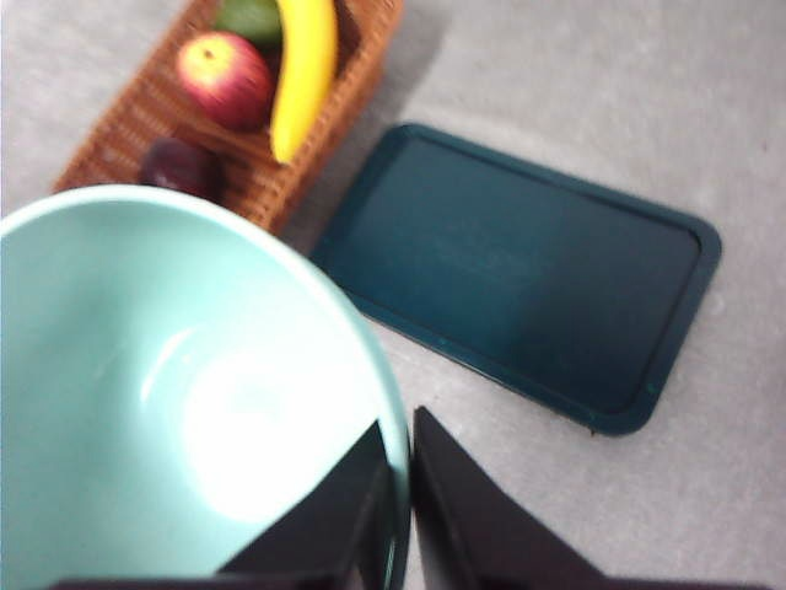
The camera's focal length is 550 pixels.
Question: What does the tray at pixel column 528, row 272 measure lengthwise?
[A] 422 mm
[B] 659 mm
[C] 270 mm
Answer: C

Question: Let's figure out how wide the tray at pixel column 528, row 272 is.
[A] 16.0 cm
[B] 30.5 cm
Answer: A

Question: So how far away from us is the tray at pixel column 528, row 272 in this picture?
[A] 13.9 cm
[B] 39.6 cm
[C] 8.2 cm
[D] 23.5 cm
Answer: B

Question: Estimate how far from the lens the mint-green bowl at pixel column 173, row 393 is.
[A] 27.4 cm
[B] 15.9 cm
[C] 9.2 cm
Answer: B

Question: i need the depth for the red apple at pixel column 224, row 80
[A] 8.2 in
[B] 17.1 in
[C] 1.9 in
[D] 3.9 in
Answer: B

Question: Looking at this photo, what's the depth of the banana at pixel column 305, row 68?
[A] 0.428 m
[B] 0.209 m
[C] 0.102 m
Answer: A

